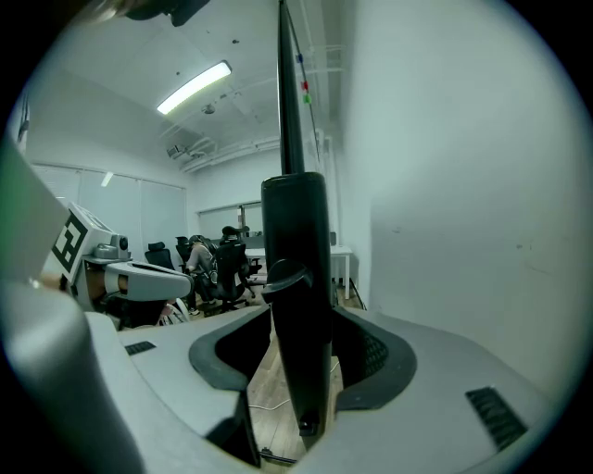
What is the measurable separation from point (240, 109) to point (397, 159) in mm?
3076

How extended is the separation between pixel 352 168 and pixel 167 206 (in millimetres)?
3800

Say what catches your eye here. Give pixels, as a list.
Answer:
- dark bar (297,305)

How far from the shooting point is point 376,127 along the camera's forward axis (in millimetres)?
857

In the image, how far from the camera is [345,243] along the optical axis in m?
2.571

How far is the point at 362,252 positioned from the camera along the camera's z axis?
5.730 feet

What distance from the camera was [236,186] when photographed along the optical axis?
295.5cm

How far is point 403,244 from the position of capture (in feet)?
2.430

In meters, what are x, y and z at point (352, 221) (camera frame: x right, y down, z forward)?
(0.949, -0.238, 2.271)

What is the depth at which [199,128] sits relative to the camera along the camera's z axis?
235.0cm

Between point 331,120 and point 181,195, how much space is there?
392.2 cm

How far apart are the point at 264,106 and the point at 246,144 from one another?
876 millimetres

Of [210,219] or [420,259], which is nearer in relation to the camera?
[420,259]

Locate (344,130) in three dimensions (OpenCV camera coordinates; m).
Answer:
(0.815, -1.810, 1.991)

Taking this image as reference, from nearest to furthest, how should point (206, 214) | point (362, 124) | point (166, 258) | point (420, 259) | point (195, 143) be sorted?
point (420, 259) → point (362, 124) → point (166, 258) → point (195, 143) → point (206, 214)

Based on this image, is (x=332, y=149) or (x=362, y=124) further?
(x=332, y=149)

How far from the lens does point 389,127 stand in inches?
26.51

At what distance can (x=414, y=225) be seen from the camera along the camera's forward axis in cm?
61.3
